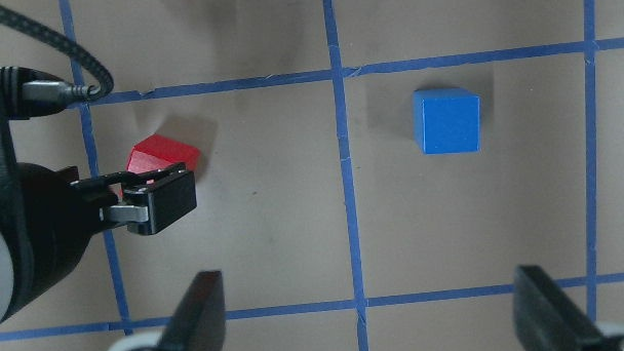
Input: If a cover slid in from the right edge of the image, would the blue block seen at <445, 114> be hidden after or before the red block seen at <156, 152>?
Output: Before.
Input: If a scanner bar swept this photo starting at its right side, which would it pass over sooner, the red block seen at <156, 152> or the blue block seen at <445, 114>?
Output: The blue block.
